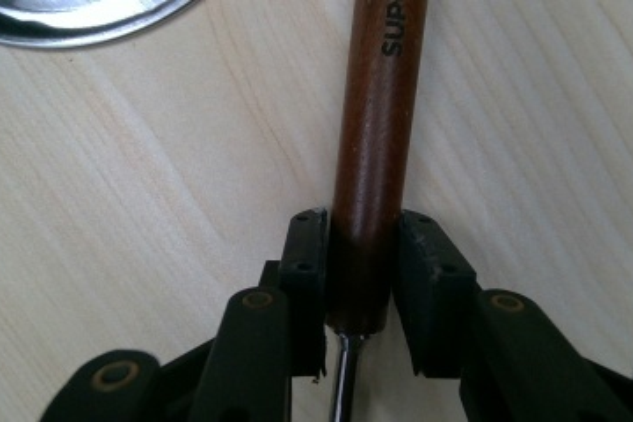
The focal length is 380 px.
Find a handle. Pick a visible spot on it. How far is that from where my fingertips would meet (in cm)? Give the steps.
Where the fingertips would meet: at (351, 233), depth ≈ 11.2 cm
Handle: at (380, 132), depth ≈ 7.9 cm
Ahead = object depth - fingertip depth = 7.9 - 11.2 = -3.3 cm
Right of the fingertips ≈ 0.3 cm
Down from the fingertips ≈ -2.3 cm
Distance = sqrt(ahead^2 + right^2 + down^2) = sqrt((-3.3)^2 + 0.3^2 + (-2.3)^2) = 4.0 cm
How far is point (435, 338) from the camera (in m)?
0.07
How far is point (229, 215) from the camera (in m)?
0.12
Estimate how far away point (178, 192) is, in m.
0.12
